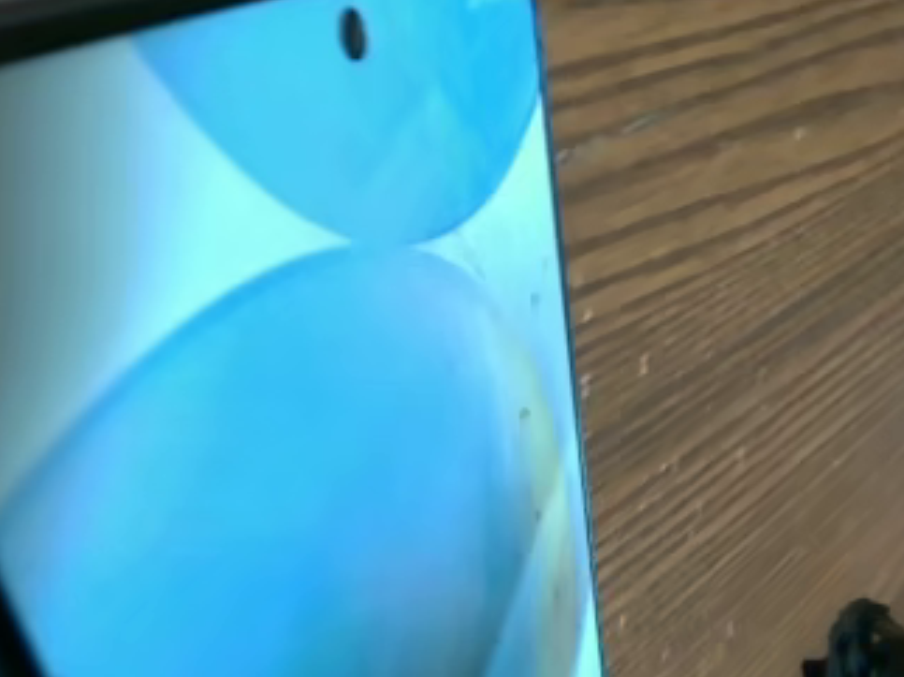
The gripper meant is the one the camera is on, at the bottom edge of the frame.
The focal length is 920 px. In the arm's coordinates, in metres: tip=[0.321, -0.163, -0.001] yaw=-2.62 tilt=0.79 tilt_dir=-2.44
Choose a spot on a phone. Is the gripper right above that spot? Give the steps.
Phone: at (116, 240)
Going straight down, the gripper lands at: (478, 633)
Offset right in the picture ≈ -0.033 m
Offset up in the picture ≈ 0.050 m
Picture right, in the arm's axes = (cos(yaw), sin(yaw)) = (cos(-2.62), sin(-2.62)) = (-0.867, -0.498)
Picture up, in the arm's axes = (-sin(yaw), cos(yaw)) = (0.498, -0.867)
Move = offset right * picture right + offset up * picture up = -0.033 * (-0.867, -0.498) + 0.050 * (0.498, -0.867) = (0.054, -0.027) m
Goal = tip + move = (0.321, -0.163) + (0.054, -0.027) = (0.375, -0.190) m
Length of the move = sqrt(0.054^2 + (-0.027)^2) = 0.060 m
Lined up (within 0.02 m)? 0.060 >= 0.02, so no
